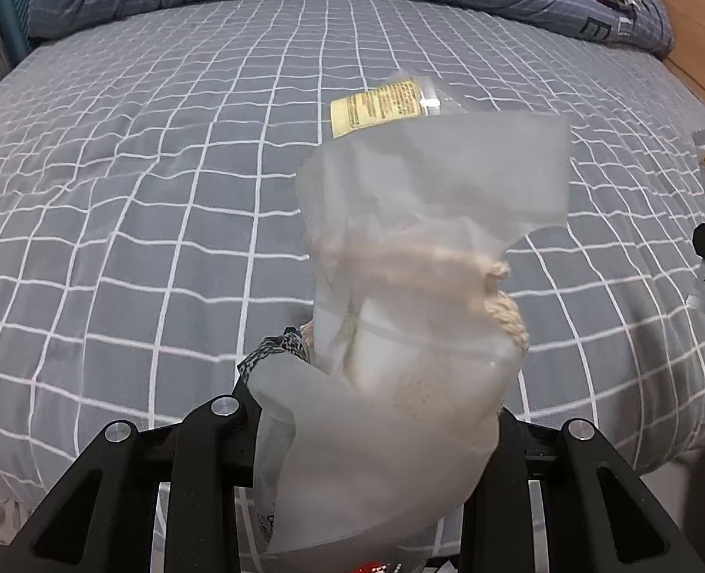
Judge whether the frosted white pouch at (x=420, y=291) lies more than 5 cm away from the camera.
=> yep
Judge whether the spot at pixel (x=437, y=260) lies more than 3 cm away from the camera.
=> yep
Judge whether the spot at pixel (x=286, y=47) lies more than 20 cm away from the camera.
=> yep
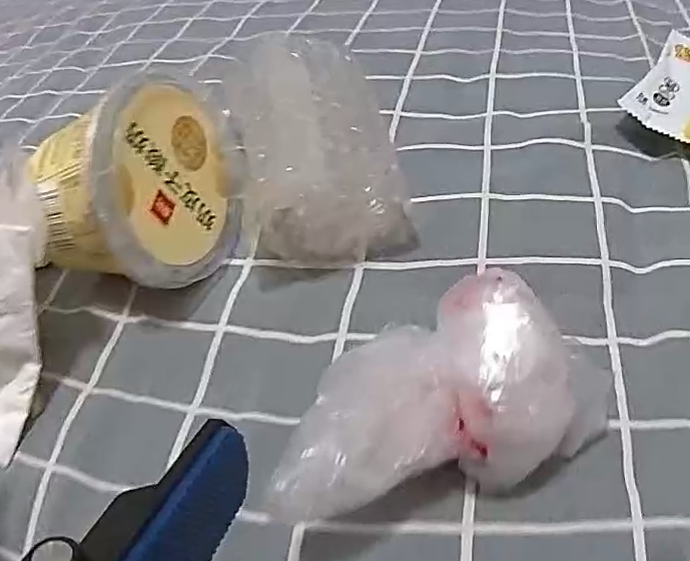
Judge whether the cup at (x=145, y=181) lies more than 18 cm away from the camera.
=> yep
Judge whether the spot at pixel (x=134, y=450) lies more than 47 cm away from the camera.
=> nope
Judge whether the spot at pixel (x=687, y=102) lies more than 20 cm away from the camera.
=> yep
